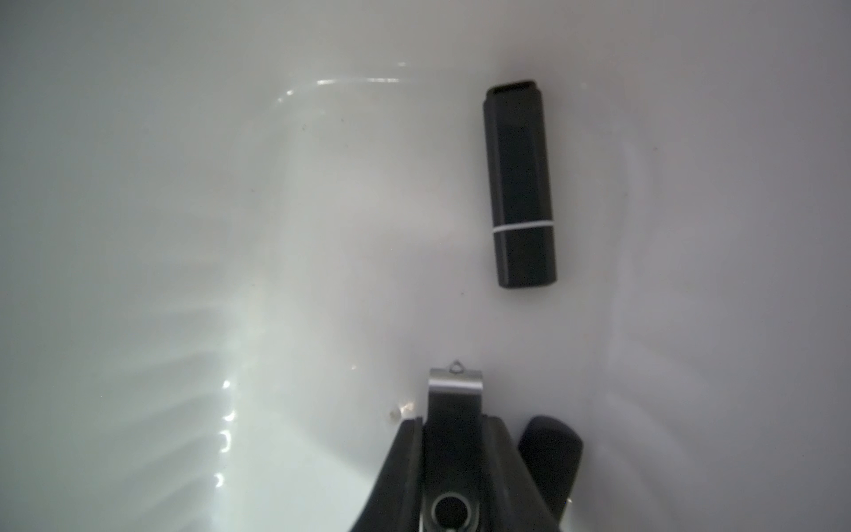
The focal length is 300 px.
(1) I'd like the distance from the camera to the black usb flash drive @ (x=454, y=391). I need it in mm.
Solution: 91
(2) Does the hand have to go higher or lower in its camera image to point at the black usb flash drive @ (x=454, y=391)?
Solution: up
